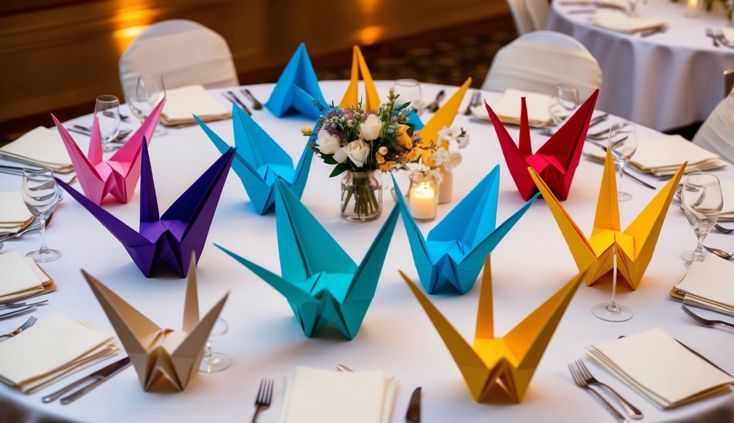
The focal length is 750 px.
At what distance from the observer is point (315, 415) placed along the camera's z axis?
132 centimetres

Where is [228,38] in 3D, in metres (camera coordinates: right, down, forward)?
(-1.08, -1.35, 5.80)

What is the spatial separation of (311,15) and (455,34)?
6.54 ft

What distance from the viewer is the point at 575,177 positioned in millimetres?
2406

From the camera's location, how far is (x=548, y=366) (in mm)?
1478

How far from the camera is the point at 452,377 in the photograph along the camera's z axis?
1.44 metres

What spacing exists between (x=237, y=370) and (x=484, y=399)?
48 centimetres

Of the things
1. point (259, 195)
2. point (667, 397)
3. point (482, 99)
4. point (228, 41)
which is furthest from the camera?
point (228, 41)

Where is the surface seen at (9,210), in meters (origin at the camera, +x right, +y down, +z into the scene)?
(-0.96, 0.00, 2.01)

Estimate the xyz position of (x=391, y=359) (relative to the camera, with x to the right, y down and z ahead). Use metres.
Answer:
(0.05, 0.30, 1.50)

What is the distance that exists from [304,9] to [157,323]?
5043 millimetres

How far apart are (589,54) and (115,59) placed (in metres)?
3.23

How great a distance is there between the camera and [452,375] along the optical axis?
1.45 metres

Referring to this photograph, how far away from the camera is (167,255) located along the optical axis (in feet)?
5.77

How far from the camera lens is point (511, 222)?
1624 mm

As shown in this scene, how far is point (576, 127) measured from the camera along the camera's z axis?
222cm

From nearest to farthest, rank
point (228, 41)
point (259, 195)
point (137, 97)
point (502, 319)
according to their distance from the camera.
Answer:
point (502, 319) → point (259, 195) → point (137, 97) → point (228, 41)

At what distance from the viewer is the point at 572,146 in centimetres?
220

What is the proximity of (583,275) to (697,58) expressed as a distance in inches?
121

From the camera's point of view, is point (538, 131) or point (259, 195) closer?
point (259, 195)

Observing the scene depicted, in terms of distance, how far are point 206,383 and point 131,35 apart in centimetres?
423

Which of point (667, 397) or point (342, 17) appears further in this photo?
point (342, 17)

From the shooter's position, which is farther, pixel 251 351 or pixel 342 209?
pixel 342 209
